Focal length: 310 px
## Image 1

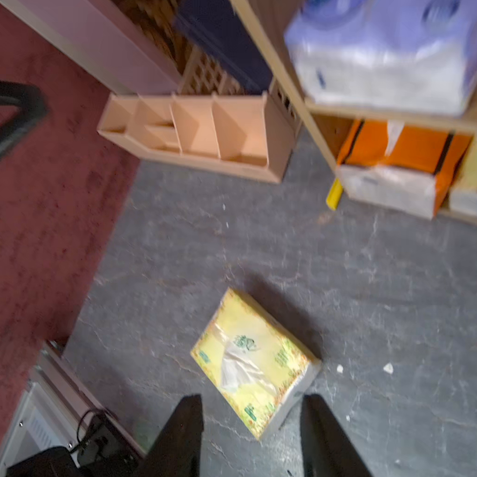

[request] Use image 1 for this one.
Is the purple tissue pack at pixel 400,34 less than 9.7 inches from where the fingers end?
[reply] Yes.
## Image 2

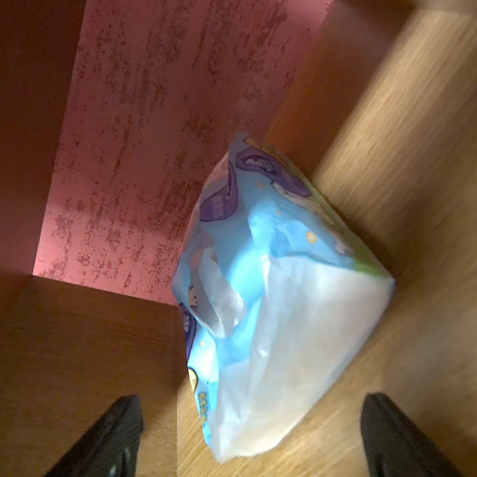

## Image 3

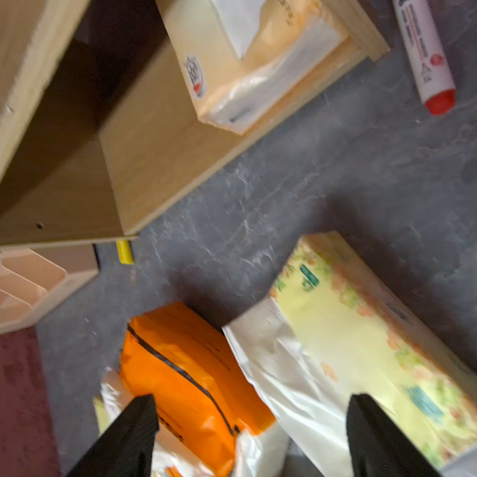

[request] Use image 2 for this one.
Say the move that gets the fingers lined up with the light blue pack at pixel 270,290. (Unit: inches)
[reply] Right: 0 inches, then up: 1 inch.
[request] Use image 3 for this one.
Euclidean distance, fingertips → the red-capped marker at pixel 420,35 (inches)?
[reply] 8 inches.
